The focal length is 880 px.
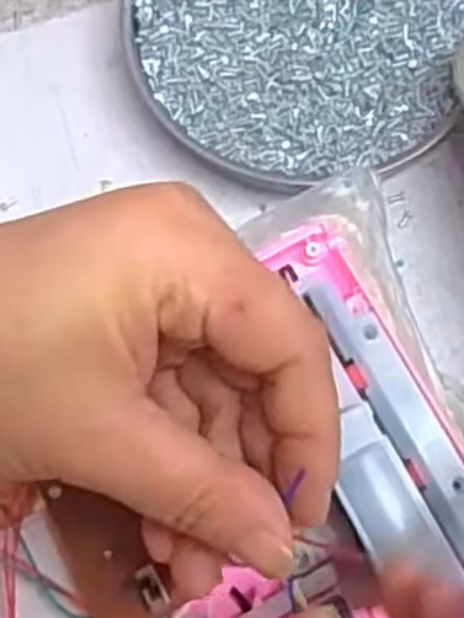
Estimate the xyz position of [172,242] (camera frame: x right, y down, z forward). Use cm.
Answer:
(-1.3, -1.5, 19.5)

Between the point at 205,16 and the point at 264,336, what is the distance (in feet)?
0.58

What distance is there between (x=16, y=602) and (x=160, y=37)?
0.20 m

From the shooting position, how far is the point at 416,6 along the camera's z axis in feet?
1.06

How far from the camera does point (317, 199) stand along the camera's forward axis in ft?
0.95

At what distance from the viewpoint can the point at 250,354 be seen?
202mm

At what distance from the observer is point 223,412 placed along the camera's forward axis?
232mm

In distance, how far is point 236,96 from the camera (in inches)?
12.82

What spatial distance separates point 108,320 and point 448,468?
114 millimetres

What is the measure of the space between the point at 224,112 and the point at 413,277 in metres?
0.09

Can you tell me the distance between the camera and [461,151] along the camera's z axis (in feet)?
1.05

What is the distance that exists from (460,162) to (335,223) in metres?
0.07

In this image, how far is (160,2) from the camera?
12.84 inches

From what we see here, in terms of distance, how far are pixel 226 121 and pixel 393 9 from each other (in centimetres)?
7.8

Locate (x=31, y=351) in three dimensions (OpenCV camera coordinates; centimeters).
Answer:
(-4.3, 0.9, 20.0)

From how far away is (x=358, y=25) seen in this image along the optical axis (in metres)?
0.33

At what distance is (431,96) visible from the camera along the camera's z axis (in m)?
0.31

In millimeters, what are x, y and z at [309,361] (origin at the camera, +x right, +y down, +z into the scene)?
(18, 12, 203)

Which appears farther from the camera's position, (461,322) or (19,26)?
(19,26)

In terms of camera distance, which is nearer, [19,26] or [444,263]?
[444,263]
